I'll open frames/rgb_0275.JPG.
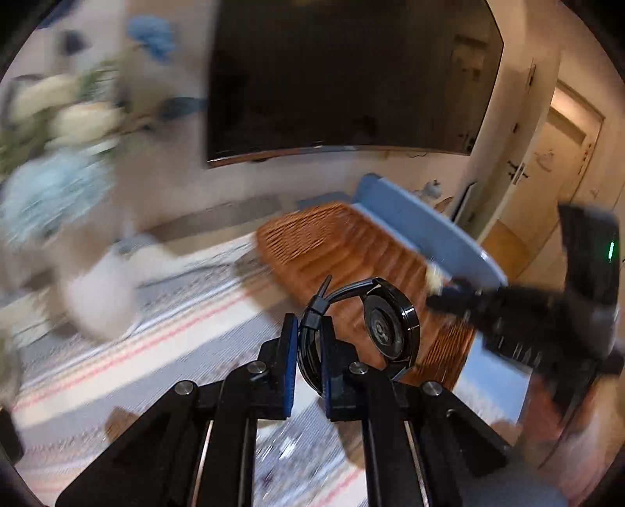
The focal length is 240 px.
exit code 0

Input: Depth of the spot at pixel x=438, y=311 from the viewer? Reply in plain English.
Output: Roughly 16.9 centimeters from the viewpoint.
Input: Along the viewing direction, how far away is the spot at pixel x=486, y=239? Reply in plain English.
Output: I'd estimate 218.3 centimeters.
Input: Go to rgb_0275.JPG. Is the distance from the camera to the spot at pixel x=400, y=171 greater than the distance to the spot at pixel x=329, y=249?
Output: Yep.
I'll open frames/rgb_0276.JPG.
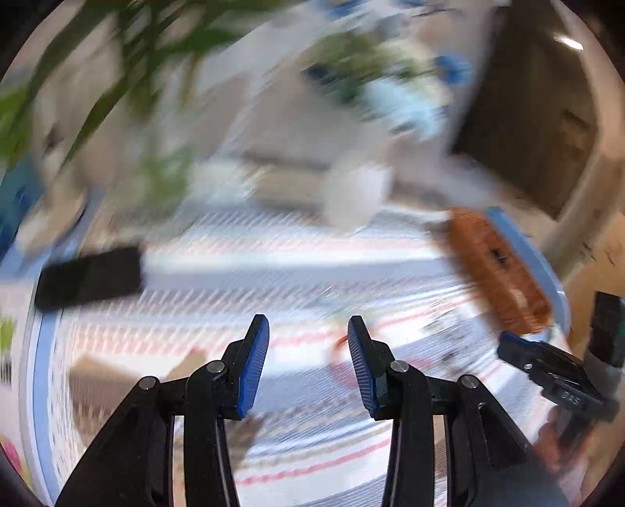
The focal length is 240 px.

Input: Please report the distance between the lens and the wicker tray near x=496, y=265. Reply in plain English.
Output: Roughly 30.0 centimeters.
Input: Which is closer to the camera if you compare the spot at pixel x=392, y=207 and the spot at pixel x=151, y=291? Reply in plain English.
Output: That would be the spot at pixel x=151, y=291.
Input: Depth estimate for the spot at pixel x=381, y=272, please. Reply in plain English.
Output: Estimated at 31.8 centimeters.
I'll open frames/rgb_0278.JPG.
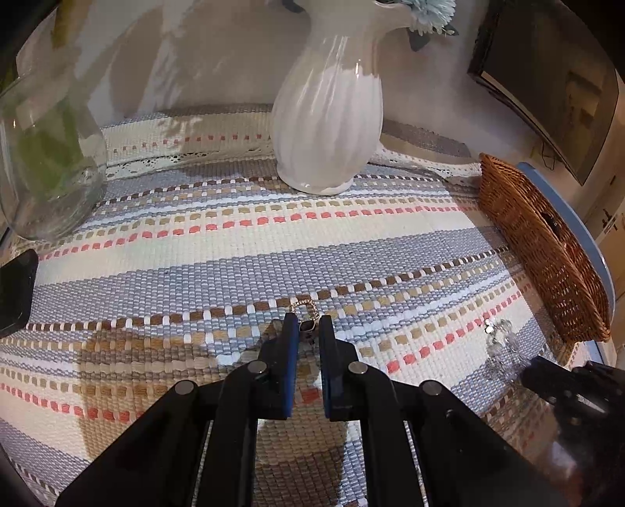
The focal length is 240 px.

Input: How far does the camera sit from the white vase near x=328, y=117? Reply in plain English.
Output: About 14.3 centimeters.
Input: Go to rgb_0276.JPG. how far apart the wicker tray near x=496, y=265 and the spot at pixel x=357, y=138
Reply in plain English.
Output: Close to 29.0 centimeters.
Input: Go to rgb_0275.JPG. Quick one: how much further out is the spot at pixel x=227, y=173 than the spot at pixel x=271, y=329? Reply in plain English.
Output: Just about 6.1 centimeters.
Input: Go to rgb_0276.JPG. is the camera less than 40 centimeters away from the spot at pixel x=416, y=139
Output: Yep.
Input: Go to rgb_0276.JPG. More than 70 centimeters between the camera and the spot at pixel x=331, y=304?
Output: Nope.
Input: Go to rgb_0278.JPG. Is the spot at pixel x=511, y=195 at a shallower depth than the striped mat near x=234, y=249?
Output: Nope.
